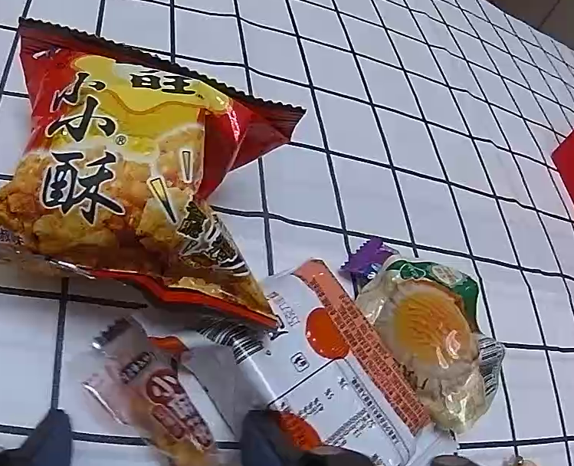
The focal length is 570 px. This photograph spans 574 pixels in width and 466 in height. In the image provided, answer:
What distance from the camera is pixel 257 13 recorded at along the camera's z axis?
32.9cm

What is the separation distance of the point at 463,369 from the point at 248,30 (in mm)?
216

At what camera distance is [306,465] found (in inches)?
4.13

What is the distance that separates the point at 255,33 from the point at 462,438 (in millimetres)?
235

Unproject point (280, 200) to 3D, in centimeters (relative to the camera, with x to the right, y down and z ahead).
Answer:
(-0.3, -1.4, 24.5)

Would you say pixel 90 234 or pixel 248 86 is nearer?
pixel 90 234

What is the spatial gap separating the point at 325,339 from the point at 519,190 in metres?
0.223

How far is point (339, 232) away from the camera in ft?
0.821

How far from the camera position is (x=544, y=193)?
35.8 cm

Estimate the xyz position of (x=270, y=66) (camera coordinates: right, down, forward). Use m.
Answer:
(-0.006, -0.089, 0.301)

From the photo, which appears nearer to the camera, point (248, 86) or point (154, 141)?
point (154, 141)

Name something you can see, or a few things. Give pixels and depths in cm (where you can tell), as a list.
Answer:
- small clear-wrapped snack (163, 397)
- red chip bag (121, 182): 14.5 cm
- wrapped pastry (431, 336): 19.9 cm

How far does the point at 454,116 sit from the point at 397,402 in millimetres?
230

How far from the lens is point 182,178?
150mm

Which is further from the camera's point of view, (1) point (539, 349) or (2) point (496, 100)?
(2) point (496, 100)

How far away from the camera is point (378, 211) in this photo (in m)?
0.269

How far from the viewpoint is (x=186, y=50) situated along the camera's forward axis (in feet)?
0.918

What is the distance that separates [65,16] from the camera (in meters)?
0.261
